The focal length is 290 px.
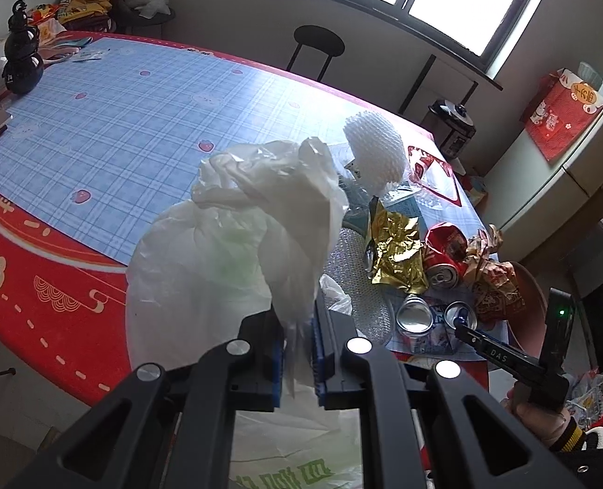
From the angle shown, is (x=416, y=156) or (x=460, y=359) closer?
(x=460, y=359)

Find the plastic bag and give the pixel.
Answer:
[239,259]

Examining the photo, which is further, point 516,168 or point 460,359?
point 516,168

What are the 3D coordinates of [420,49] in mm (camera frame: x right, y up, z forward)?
(650, 1026, 1172)

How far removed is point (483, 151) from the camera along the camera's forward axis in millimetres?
1656

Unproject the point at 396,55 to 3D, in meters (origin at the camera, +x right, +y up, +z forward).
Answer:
(0.515, 0.995, 1.225)

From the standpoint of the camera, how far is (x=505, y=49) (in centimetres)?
109.2

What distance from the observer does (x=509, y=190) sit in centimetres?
144.1

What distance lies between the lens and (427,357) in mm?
331

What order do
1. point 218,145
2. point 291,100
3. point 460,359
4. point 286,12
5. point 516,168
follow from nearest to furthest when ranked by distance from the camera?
point 460,359
point 218,145
point 291,100
point 286,12
point 516,168

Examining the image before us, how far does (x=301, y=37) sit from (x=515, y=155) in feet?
4.83

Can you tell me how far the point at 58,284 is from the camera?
0.23 metres

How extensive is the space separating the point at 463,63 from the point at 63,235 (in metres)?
1.83

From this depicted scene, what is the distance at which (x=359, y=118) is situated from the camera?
1.245 ft

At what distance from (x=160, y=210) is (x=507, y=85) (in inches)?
77.13

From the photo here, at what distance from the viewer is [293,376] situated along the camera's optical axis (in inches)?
4.01

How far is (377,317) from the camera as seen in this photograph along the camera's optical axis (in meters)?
0.31

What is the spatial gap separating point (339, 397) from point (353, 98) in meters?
0.77
